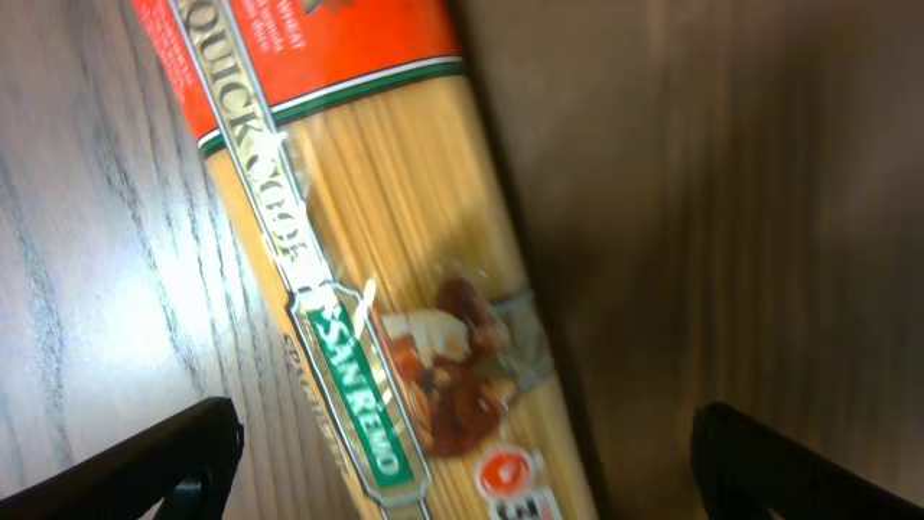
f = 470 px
Please report the left/right offset of the packet seen at (377,291) from the gripper.
[a] right 1.0 inches [b] left 1.0 inches
Answer:
[b]
What's the approach distance from the fingertips to the packet seen at (377,291)?
[a] 4.2 inches [b] 2.2 inches [c] 1.1 inches [d] 8.0 inches
Answer:
[b]
